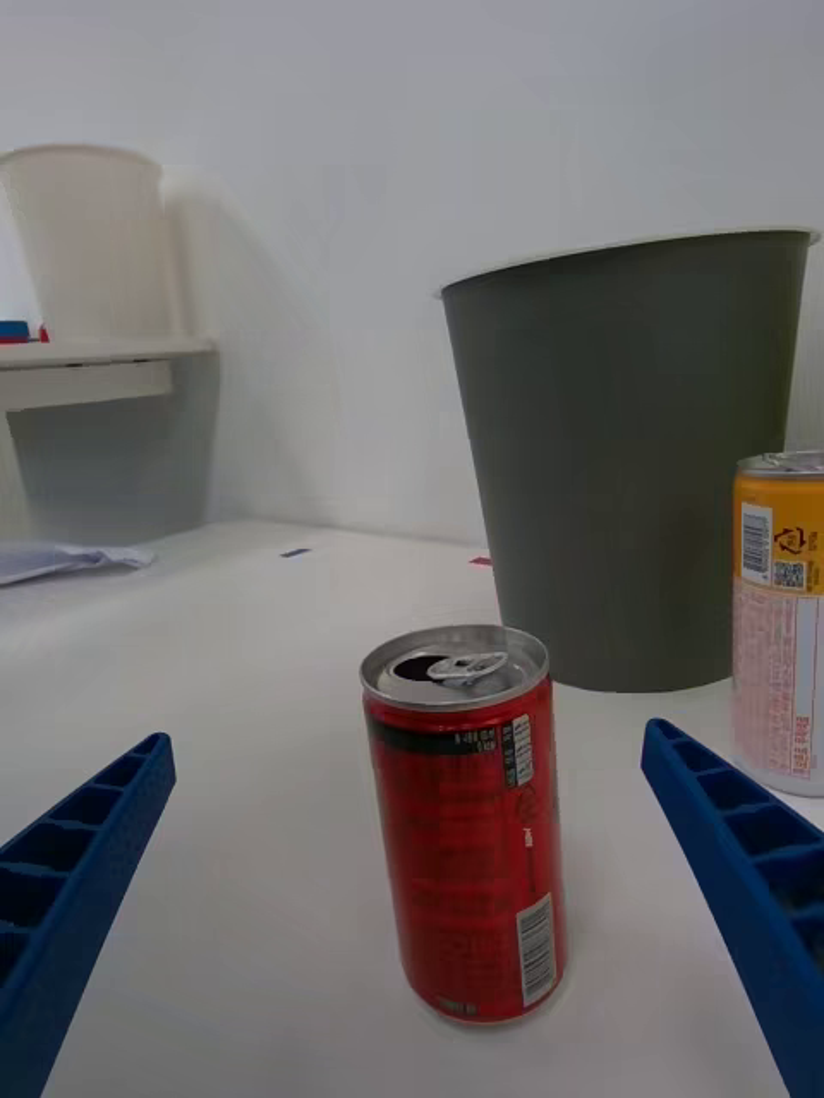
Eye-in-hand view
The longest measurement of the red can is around 10.9 cm.
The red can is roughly 4.8 cm across.
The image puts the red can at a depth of 16.8 cm.
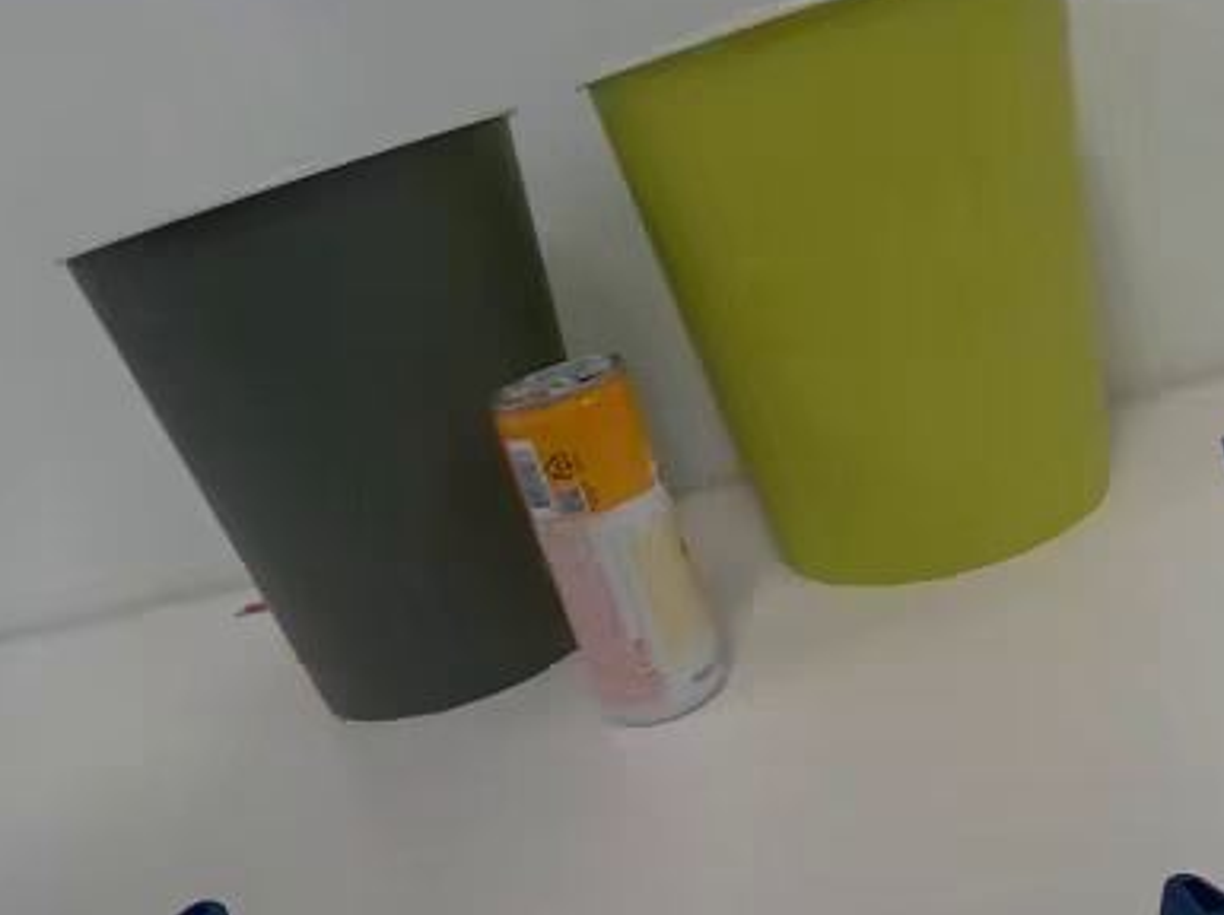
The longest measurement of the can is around 13.9 cm.
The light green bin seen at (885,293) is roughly 16.5 cm across.
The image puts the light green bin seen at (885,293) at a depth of 46.5 cm.
